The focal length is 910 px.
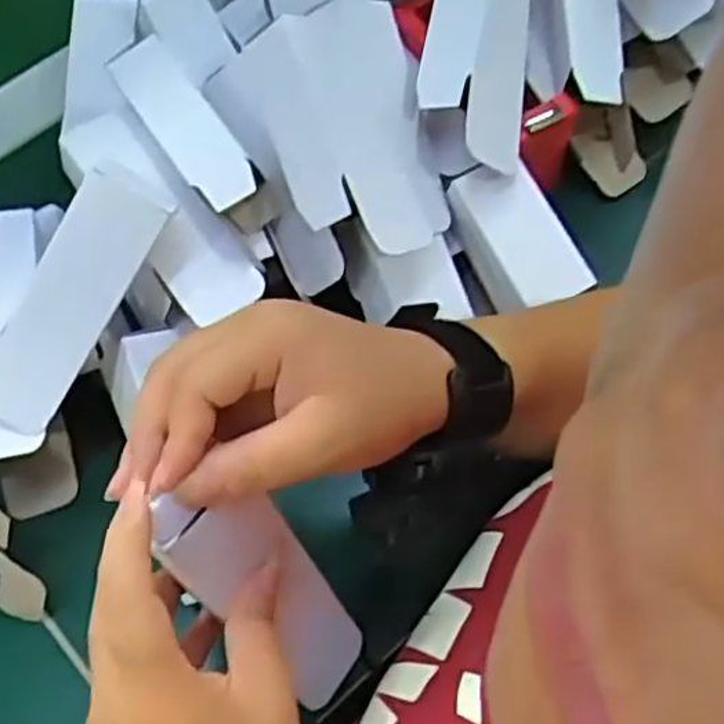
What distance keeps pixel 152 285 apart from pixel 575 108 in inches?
9.76

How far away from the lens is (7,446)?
44.7 cm

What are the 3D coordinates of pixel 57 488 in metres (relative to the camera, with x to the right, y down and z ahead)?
(-0.168, 0.070, 0.496)

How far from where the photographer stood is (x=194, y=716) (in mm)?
289

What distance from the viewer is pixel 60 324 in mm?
441

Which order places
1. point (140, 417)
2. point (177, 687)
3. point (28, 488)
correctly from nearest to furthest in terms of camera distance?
point (177, 687) → point (140, 417) → point (28, 488)

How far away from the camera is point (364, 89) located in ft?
1.764

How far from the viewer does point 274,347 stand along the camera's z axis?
0.307 meters

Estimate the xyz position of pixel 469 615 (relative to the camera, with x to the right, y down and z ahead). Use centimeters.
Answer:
(4.1, 9.8, 35.4)

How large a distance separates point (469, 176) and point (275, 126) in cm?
11.6

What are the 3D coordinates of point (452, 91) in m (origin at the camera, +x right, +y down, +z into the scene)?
(0.046, -0.138, 0.466)

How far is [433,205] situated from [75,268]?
0.190 meters

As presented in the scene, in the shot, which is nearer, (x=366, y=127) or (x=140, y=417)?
(x=140, y=417)

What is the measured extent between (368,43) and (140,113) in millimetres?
137

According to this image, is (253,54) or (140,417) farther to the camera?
(253,54)

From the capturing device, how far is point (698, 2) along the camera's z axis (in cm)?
50.0

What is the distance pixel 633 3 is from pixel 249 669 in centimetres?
39.7

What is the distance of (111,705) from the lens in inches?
11.18

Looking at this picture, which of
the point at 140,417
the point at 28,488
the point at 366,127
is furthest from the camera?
the point at 366,127

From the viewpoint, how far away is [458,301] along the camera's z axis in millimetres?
513

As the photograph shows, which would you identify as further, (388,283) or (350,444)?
(388,283)

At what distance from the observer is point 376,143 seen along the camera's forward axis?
0.574 m

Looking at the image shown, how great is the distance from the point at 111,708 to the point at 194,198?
0.253 m
